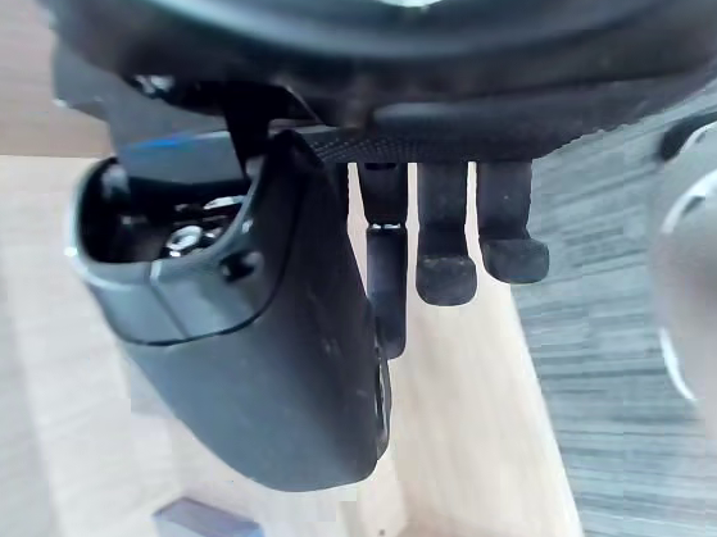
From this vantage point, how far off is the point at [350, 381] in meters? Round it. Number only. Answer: 0.07
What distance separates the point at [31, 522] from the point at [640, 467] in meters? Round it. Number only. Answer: 0.86
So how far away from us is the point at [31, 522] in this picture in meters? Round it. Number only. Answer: 0.47
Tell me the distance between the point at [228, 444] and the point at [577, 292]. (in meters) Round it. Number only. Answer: 0.69
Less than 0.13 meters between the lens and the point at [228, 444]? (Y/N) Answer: Y
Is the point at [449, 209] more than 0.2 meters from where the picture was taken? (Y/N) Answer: N
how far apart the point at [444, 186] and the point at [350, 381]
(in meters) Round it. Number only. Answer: 0.08
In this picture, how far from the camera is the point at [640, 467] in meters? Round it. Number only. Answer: 0.62
